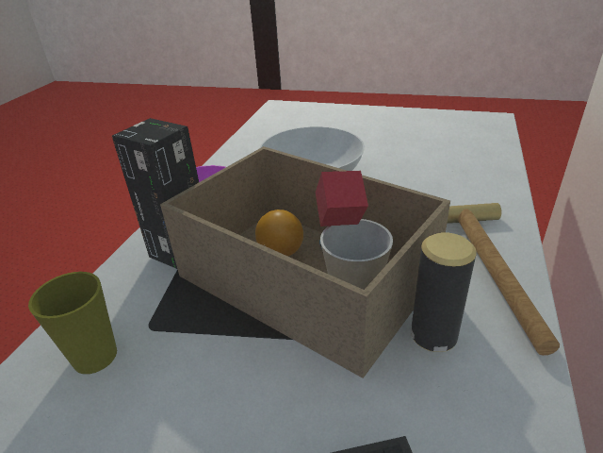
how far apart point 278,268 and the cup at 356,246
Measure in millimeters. The estimated distance from the cup at 356,246 to point 278,268 is 151 millimeters.
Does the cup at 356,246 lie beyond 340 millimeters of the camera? yes
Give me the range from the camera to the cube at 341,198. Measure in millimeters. In camera coordinates, the cube at 341,198 has a depth of 533 millimeters.
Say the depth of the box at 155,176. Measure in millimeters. The box at 155,176 is at a depth of 562 millimeters.
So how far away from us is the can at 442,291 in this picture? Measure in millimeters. By my estimate, the can at 442,291 is 456 millimeters from the camera.
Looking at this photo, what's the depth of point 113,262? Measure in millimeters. The camera's distance to point 113,262 comes out to 677 millimeters.
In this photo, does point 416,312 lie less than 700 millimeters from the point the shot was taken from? yes
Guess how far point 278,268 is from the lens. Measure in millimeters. The picture puts point 278,268 at a depth of 482 millimeters.
